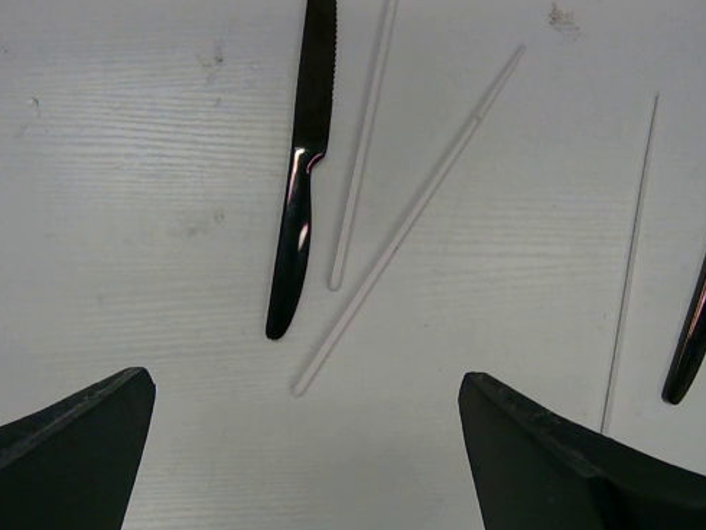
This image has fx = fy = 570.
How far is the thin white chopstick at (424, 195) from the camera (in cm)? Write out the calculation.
Physical size ≈ 23.3 cm
Edges: (295, 394), (523, 45)
Apparent size = √((523 - 295)² + (394 - 45)²) = 417 px
Distance = focal length × physical size / apparent size = 570 × 23.3 / 417 = 31.8 cm
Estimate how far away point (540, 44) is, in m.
0.32
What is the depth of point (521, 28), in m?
0.31
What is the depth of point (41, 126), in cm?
28.4
